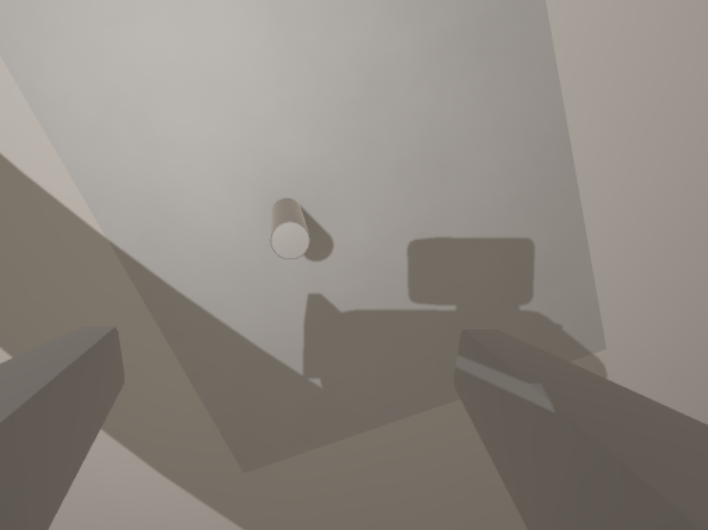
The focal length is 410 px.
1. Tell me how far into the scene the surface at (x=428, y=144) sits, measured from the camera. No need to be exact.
Roughly 0.34 meters.
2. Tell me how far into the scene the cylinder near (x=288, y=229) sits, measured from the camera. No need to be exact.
Roughly 0.25 meters.
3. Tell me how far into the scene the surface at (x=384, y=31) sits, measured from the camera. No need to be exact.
Roughly 0.31 meters.
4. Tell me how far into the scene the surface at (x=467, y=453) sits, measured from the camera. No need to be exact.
Roughly 0.45 meters.
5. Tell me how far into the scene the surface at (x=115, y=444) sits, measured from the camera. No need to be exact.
Roughly 0.37 meters.
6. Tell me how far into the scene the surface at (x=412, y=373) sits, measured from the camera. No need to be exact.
Roughly 0.40 meters.
